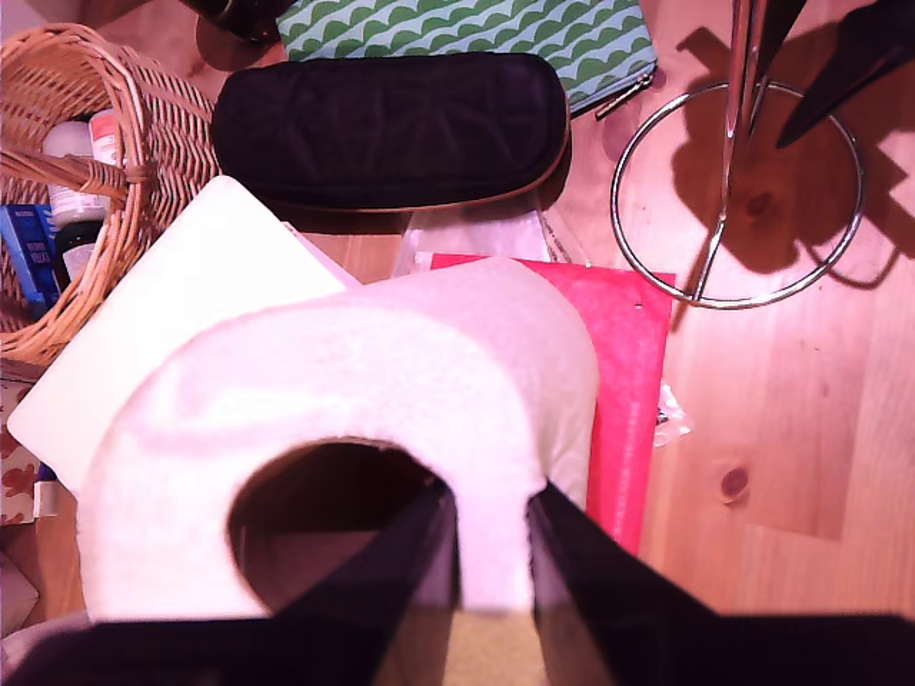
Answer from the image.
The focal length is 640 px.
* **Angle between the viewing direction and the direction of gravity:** 21°
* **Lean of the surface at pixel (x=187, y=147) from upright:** 4°
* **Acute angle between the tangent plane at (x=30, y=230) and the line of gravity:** 12°
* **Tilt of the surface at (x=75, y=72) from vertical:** 9°
